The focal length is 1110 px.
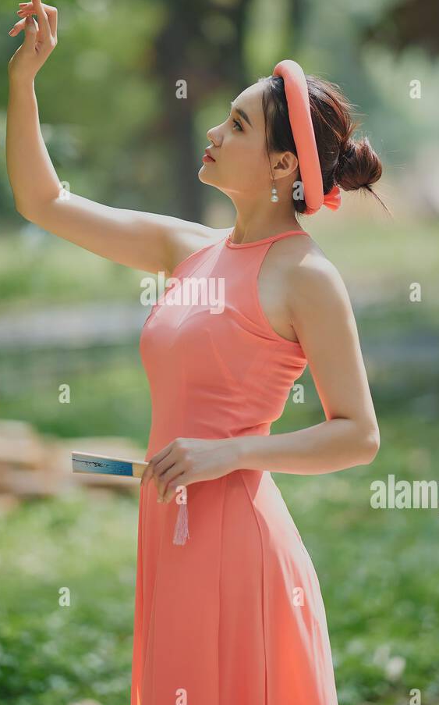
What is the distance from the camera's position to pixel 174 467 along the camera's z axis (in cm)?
193

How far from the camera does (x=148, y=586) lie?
218 cm

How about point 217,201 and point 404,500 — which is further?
point 217,201

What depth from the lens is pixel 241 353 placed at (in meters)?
2.04

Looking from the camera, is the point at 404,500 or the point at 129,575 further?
the point at 404,500

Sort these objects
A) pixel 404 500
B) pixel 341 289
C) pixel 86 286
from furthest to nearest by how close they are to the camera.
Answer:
pixel 86 286, pixel 404 500, pixel 341 289

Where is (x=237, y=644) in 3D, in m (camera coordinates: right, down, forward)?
(0.03, 0.54, 2.07)

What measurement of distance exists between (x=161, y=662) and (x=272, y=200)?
0.90 m

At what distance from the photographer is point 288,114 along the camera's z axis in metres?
2.05

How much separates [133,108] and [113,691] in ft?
53.8

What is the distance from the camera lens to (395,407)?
33.1 feet

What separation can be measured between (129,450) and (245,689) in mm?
5167

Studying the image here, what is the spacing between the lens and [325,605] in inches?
196

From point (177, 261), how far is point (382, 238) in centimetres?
2317

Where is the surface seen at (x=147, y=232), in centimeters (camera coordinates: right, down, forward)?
(-15, -25, 232)

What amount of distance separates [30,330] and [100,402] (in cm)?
516

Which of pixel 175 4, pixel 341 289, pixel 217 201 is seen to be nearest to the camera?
pixel 341 289

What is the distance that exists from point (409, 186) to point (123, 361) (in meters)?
18.1

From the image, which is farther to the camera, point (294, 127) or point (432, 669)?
point (432, 669)

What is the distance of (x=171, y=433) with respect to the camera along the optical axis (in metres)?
2.10

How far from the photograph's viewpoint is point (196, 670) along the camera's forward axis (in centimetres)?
205

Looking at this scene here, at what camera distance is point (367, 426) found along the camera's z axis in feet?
6.50

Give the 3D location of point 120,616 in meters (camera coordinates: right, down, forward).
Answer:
(-0.43, 1.15, 4.86)
